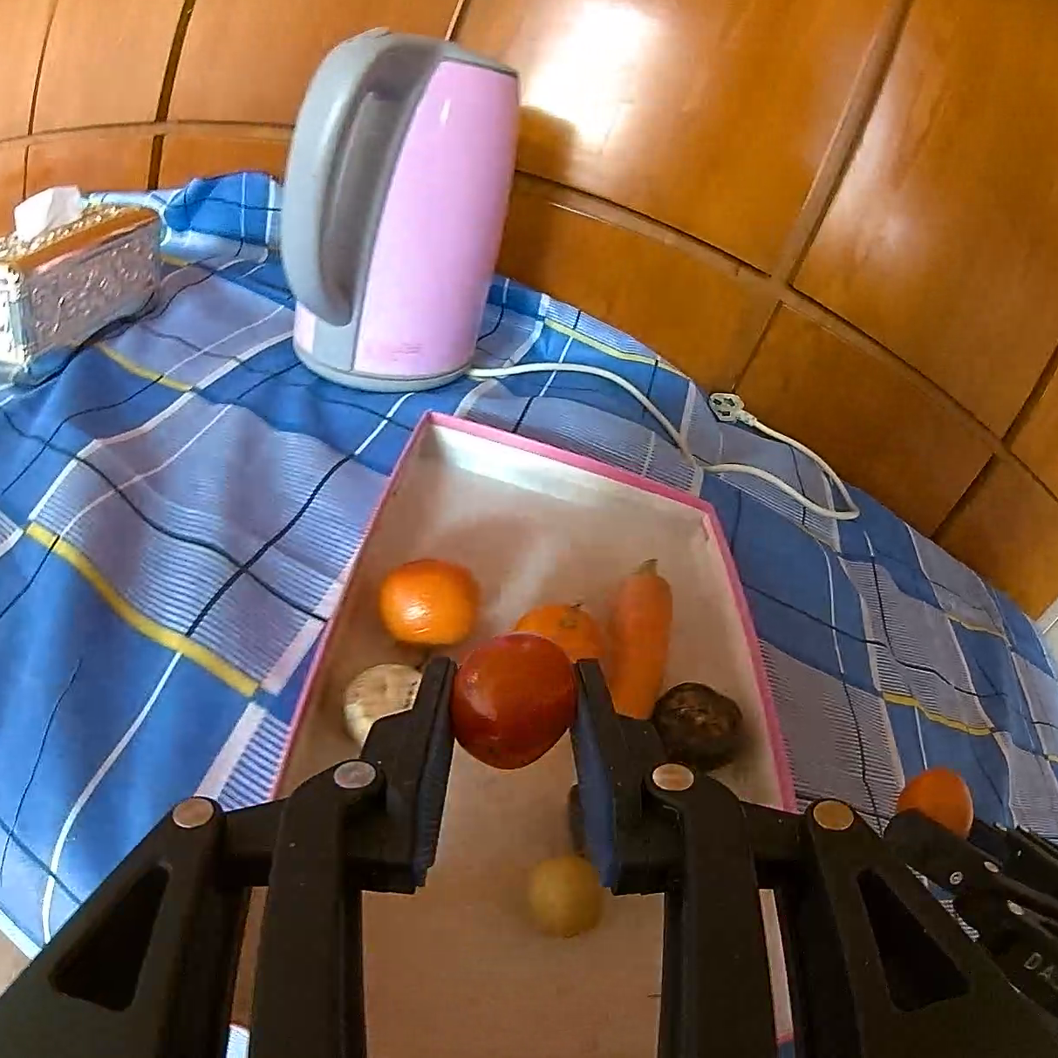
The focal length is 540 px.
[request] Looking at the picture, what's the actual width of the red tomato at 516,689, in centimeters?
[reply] Approximately 2.6 centimeters.
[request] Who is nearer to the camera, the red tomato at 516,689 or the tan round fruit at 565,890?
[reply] Going with the red tomato.
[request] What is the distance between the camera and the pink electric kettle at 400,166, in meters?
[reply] Its depth is about 0.250 meters.
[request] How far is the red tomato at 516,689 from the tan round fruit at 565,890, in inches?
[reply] About 3.4 inches.
